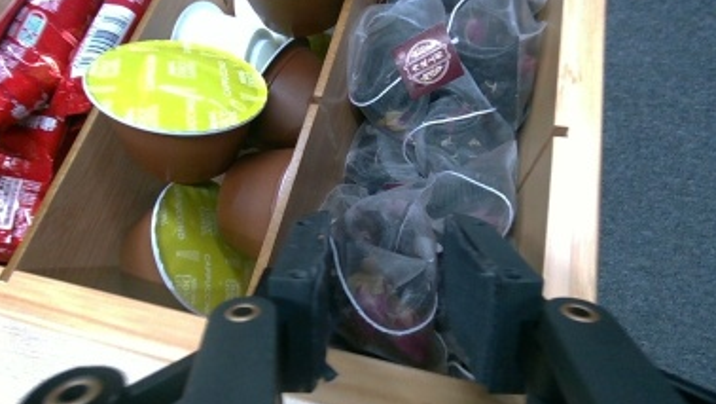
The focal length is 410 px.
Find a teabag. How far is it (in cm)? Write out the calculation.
Location: (495, 27)
Edge pixels: (473, 74), (541, 34)
Size in the image = sqrt((541 - 473)^2 + (74 - 34)^2) = 79 px
Real size: about 2.8 cm
Distance = focal length * real size / size in the image = 410 * 2.8 / 79 = 14.5 cm
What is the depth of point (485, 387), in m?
0.07
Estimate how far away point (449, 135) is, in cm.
14.8
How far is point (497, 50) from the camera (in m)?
0.14
